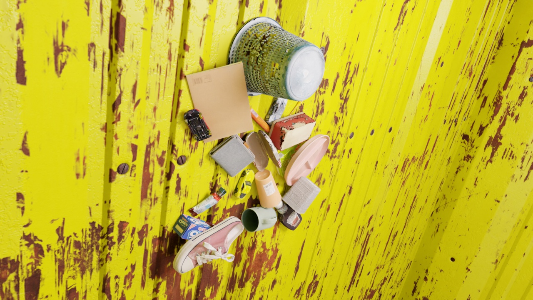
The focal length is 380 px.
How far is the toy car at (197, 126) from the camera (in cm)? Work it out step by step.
Endpoints: (189, 110), (204, 139)
True size ≈ 8.9 cm
Size in the image = √((204 - 189)² + (139 - 110)²) = 33 px
Distance = focal length · true size / size in the image = 380 · 8.9 / 33 = 102.5 cm
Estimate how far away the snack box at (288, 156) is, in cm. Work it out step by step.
Endpoints: (301, 142), (281, 176)
True size ≈ 14.3 cm
Size in the image = √((301 - 281)² + (176 - 142)²) = 39 px
Distance = focal length · true size / size in the image = 380 · 14.3 / 39 = 139.3 cm
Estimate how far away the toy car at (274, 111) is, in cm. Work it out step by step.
Endpoints: (283, 98), (269, 125)
True size ≈ 9.7 cm
Size in the image = √((283 - 269)² + (125 - 98)²) = 30 px
Distance = focal length · true size / size in the image = 380 · 9.7 / 30 = 122.9 cm
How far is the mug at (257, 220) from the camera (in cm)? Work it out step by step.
Endpoints: (241, 222), (277, 214)
True size ≈ 12.7 cm
Size in the image = √((277 - 241)² + (222 - 214)²) = 37 px
Distance = focal length · true size / size in the image = 380 · 12.7 / 37 = 130.4 cm
